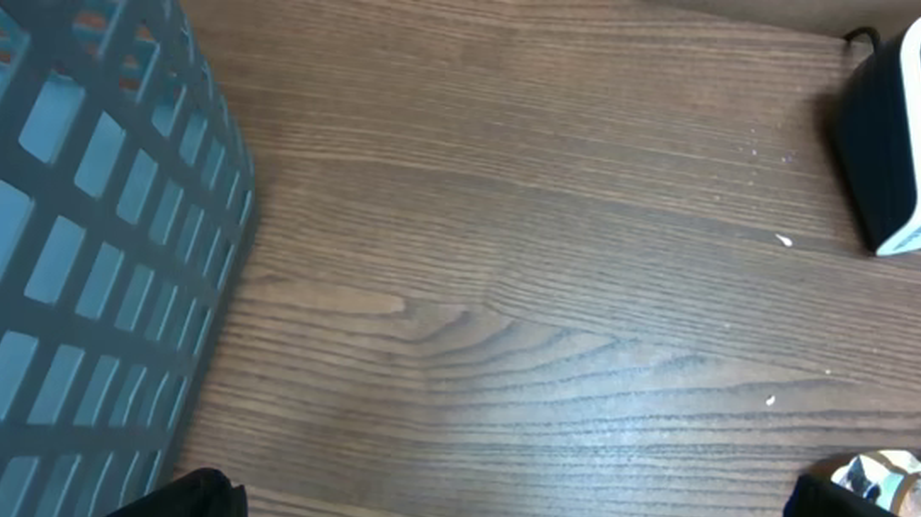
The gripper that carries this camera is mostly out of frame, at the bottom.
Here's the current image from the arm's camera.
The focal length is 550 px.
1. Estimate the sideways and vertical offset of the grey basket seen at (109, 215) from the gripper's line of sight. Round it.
left 0.13 m and up 0.02 m
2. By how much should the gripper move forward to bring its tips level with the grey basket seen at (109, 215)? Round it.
about 0.11 m
